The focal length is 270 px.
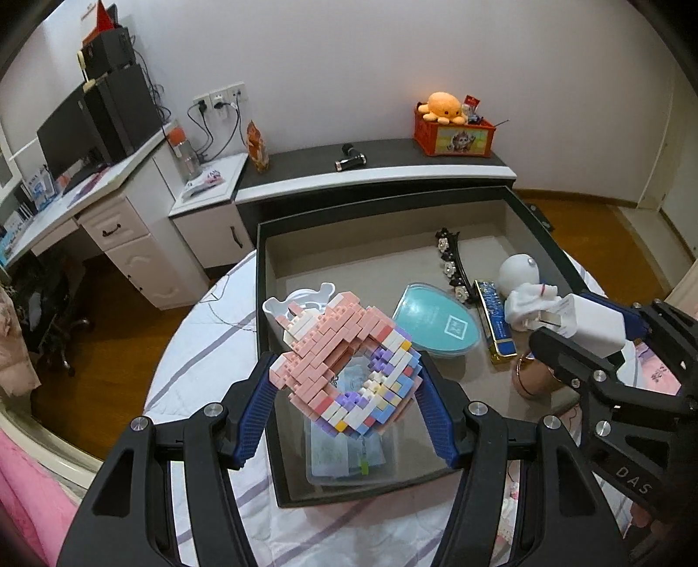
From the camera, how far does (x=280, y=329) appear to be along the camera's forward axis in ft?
0.589

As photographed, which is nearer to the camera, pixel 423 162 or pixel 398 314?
pixel 398 314

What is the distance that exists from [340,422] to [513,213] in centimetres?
29.2

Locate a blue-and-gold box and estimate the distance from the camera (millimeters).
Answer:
[494, 321], 205 millimeters

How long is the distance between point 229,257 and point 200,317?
98.3 cm

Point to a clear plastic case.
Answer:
[349,454]

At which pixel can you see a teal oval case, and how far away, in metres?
[436, 325], 0.190 metres

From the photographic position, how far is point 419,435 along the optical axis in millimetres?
173

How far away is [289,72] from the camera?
2.750 ft

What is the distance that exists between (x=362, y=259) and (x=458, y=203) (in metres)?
0.123

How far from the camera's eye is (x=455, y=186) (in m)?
0.968

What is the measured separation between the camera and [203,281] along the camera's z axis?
118.2cm

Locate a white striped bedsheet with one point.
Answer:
(210, 349)

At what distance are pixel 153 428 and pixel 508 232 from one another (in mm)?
353

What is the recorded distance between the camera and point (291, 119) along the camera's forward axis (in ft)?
3.344

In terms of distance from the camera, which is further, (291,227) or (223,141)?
(223,141)

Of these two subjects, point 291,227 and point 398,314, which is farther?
point 291,227

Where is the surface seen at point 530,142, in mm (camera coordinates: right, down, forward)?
(1112, -853, 1127)

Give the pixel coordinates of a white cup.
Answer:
[303, 302]

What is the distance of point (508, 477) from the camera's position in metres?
0.140

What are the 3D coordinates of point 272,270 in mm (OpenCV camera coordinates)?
(-70, -17, 261)

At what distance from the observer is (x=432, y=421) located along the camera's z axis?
84 mm

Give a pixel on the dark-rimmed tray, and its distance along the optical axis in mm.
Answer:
[261, 279], 214 mm
